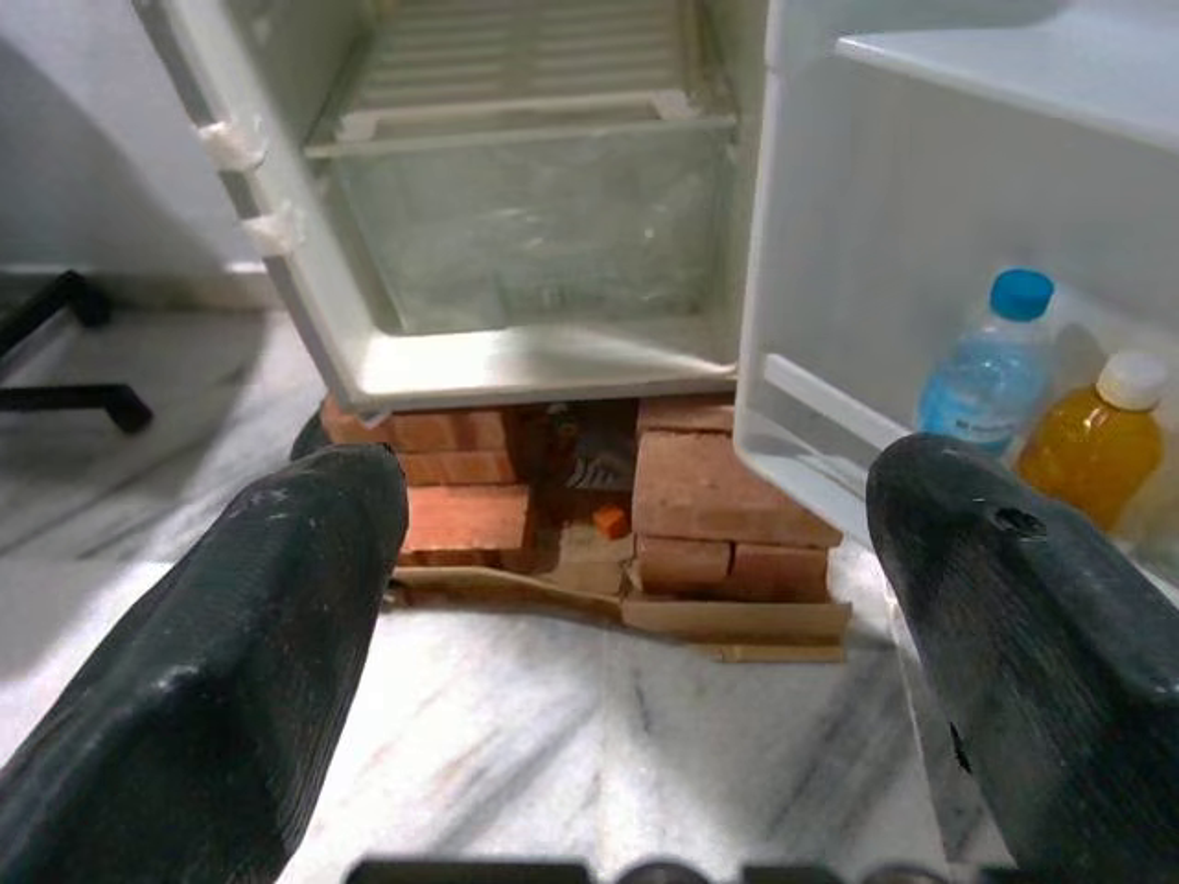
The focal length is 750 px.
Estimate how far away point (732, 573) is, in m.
0.78
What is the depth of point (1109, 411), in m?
0.39
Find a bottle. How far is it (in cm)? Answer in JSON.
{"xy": [984, 391], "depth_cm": 42.7}
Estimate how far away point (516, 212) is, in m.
0.70
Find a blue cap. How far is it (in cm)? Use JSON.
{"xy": [1021, 293], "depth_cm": 39.1}
